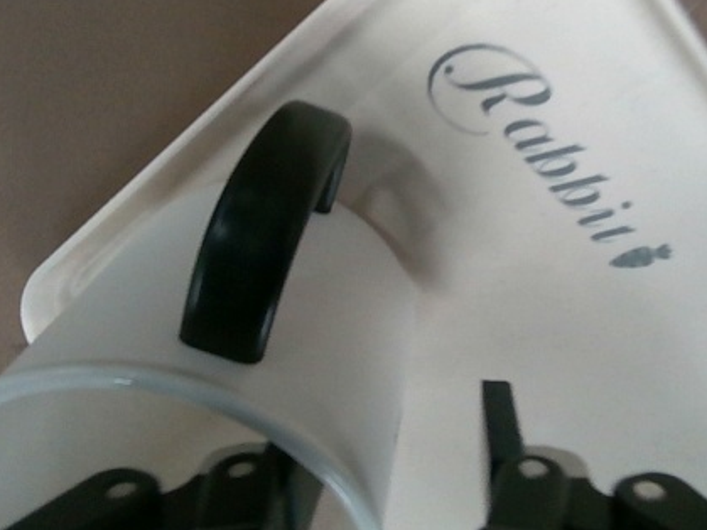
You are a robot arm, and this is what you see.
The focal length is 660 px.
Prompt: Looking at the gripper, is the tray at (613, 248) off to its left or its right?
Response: right

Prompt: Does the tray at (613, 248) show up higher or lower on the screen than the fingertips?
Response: higher

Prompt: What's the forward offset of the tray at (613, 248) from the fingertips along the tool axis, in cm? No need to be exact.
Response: 3

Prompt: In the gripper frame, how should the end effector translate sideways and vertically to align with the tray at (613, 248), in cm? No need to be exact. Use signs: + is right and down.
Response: 6, -4

